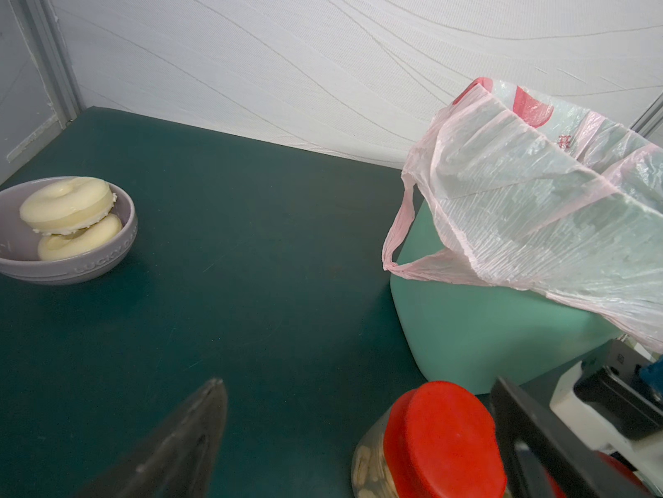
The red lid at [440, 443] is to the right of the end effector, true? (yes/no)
yes
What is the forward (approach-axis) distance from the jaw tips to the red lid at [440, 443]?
around 0.030 m
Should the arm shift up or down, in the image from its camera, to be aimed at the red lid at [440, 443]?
down
